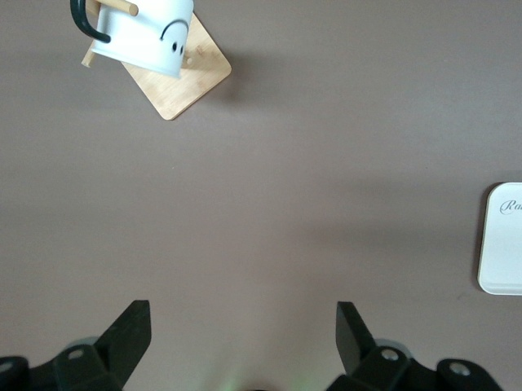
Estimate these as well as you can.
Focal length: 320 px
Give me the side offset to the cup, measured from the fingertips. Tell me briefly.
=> About 99 mm to the left, I think.
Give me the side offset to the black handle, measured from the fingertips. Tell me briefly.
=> About 146 mm to the left, I think.
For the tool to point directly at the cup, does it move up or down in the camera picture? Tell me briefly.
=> Up, as the camera sees it.
